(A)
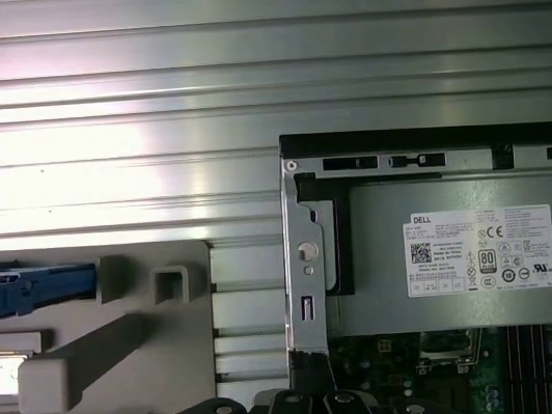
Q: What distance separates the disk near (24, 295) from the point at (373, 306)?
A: 19.7 cm
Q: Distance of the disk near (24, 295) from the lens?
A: 23.6 cm
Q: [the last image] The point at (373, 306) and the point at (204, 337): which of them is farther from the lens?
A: the point at (204, 337)
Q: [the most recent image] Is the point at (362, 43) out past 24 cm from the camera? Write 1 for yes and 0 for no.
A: 1
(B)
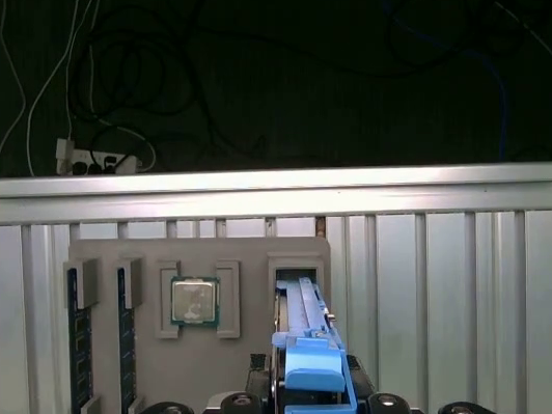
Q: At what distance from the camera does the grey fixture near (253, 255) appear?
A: 32.1 cm
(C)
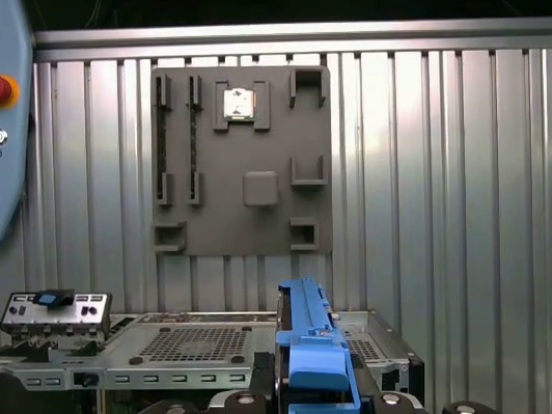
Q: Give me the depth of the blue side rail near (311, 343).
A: 13.0 cm
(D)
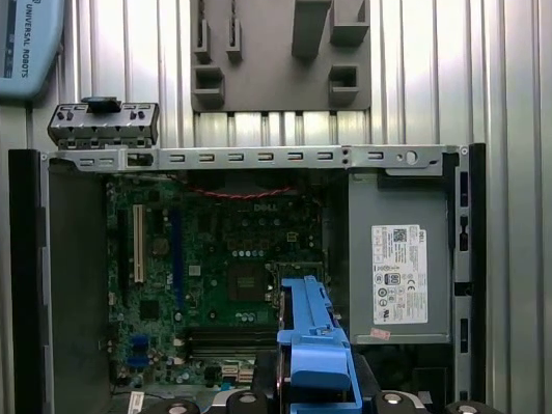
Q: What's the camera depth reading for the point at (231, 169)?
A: 31.8 cm
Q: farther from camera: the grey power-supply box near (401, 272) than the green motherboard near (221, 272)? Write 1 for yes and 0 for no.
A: 0
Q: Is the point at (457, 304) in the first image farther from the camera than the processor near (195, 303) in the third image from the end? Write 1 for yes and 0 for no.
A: 0
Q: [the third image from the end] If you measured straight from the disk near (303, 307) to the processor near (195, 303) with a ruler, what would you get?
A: 13.6 cm
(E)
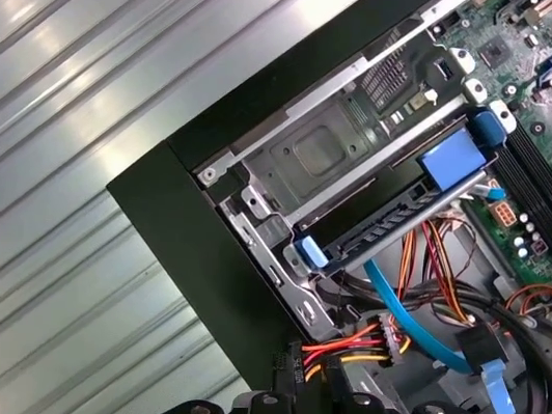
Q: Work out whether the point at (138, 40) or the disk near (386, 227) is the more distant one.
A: the point at (138, 40)
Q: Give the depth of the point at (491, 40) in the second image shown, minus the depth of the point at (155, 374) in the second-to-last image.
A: 67.6 cm
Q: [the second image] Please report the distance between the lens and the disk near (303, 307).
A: 19.9 cm
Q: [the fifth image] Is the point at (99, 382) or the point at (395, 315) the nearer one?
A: the point at (395, 315)
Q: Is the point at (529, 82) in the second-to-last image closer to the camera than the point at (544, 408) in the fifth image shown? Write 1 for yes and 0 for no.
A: 0
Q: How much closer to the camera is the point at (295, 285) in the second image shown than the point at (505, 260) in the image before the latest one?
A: 23.4 cm
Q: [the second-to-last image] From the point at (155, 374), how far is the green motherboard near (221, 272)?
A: 13.9 cm
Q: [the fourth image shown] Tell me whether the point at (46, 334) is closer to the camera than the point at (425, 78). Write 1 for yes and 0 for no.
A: 1
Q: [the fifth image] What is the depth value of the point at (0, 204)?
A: 37.1 cm
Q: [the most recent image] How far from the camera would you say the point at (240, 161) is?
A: 19.8 cm
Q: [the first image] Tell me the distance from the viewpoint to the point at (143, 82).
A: 37.8 cm
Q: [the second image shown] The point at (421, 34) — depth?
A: 114.3 cm
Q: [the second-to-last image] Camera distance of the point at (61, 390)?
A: 33.3 cm
